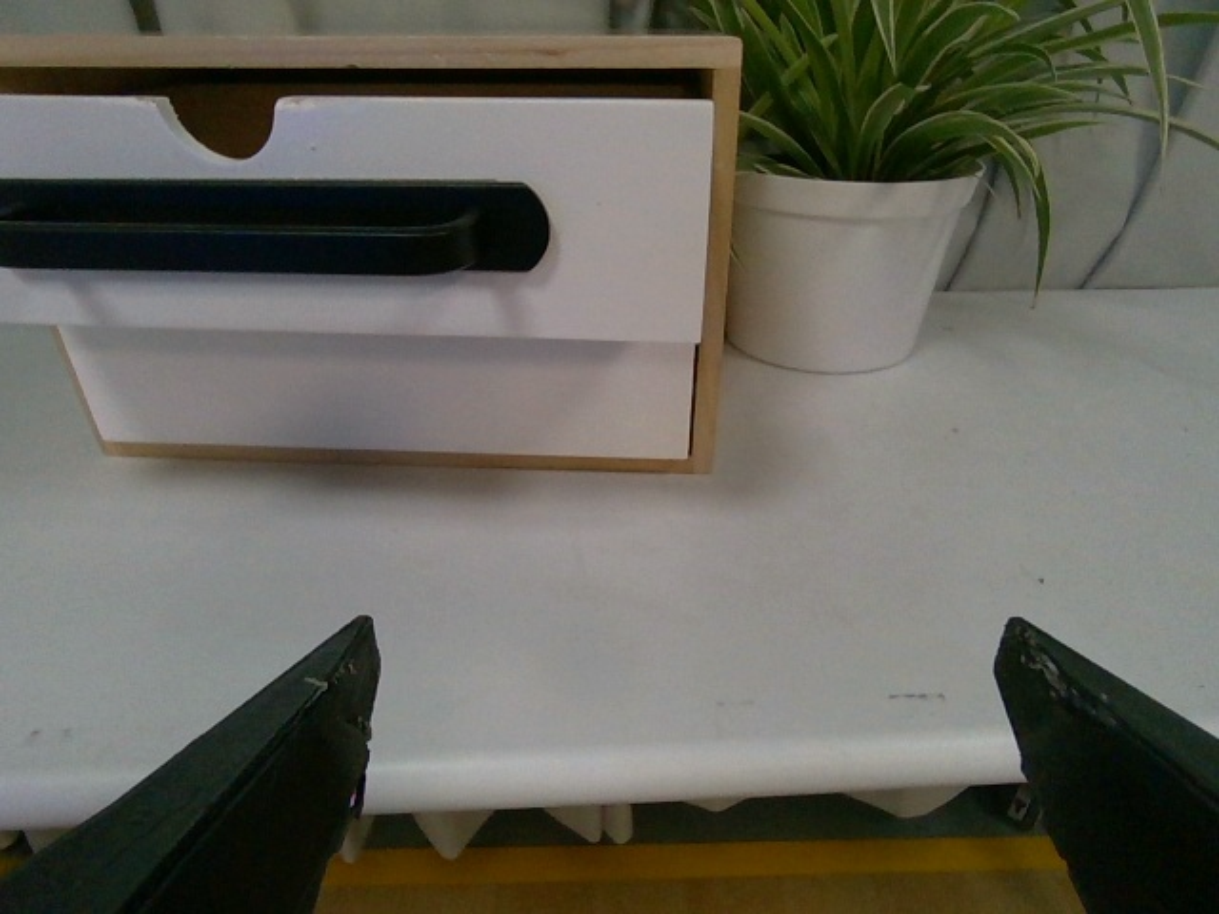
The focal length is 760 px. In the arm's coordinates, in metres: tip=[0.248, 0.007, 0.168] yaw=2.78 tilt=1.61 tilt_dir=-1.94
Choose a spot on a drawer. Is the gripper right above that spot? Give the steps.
Drawer: at (383, 218)
Where the gripper would land: below the image
Error right in the image ≈ -0.081 m
Error up in the image ≈ 0.179 m
Image right, in the arm's axes = (cos(yaw), sin(yaw)) = (cos(2.78), sin(2.78)) = (-0.935, 0.354)
Image up, in the arm's axes = (-sin(yaw), cos(yaw)) = (-0.354, -0.935)
Move = error right * image right + error up * image up = -0.081 * (-0.935, 0.354) + 0.179 * (-0.354, -0.935) = (0.012, -0.196) m
Target = tip + move = (0.248, 0.007) + (0.012, -0.196) = (0.260, -0.189) m
Length of the move = sqrt(0.012^2 + (-0.196)^2) = 0.196 m
Lined up (within 0.02 m)? 0.196 >= 0.02, so no
